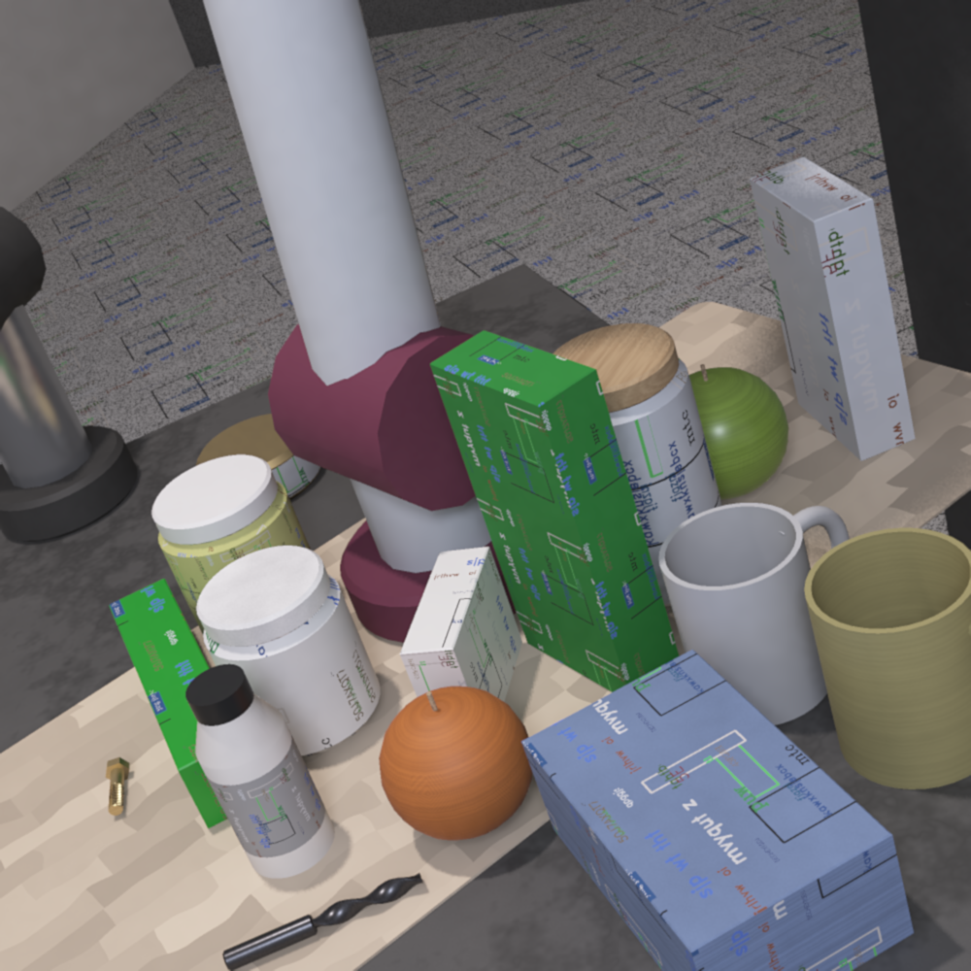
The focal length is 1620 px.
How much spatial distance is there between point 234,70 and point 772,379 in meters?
0.438

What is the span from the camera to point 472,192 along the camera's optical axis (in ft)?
10.563

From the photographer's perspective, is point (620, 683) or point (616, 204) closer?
point (620, 683)

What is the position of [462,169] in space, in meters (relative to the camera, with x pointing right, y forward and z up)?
(-0.047, 3.346, 0.655)

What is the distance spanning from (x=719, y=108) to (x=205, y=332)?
3.644 feet

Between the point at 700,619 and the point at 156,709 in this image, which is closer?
the point at 700,619

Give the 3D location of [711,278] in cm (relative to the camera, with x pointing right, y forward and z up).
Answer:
(36.3, 260.0, 33.4)

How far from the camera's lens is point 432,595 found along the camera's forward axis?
2.803ft

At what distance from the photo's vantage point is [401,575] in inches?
37.10

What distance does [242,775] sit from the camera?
30.40 inches

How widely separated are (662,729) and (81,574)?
54.0cm

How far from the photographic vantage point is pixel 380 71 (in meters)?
4.115

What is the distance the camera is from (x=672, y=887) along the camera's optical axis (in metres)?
0.651

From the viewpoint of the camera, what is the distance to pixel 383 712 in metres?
0.897

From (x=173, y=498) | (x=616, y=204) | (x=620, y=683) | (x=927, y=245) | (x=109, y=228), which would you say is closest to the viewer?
(x=620, y=683)

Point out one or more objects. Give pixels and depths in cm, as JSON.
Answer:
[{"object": "bolt", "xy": [117, 784], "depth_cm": 89.6}]

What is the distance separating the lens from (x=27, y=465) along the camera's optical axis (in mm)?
1174

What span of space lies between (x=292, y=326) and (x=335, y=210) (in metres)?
2.115
